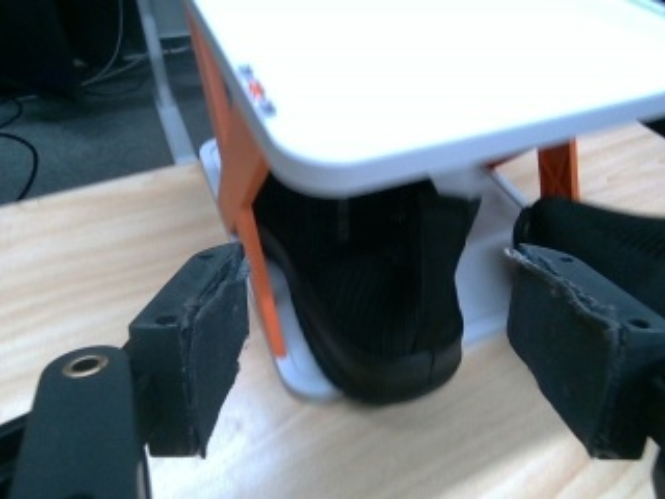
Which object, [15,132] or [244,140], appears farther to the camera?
[15,132]

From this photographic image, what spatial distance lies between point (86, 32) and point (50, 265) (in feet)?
5.352

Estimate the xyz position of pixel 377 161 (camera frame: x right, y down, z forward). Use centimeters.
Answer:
(1.4, -2.7, 14.0)

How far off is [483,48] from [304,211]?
127mm

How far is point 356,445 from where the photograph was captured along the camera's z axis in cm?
24.8

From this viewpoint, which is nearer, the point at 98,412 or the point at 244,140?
the point at 98,412

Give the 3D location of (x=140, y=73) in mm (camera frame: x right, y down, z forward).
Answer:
(-747, -683, 1753)

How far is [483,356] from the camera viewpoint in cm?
29.0

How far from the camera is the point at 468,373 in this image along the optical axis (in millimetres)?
281

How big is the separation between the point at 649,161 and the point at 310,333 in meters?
0.405

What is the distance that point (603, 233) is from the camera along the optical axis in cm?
22.3

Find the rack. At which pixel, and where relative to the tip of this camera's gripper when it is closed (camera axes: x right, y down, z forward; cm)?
(476,71), offset (5.0, -8.2, 7.4)

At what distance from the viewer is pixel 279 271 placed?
31.3 cm

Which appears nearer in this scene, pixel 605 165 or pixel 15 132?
pixel 605 165

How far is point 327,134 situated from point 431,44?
0.290ft

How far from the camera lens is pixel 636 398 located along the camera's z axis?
0.217ft

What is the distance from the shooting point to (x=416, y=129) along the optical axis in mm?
154

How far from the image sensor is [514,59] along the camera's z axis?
7.77 inches
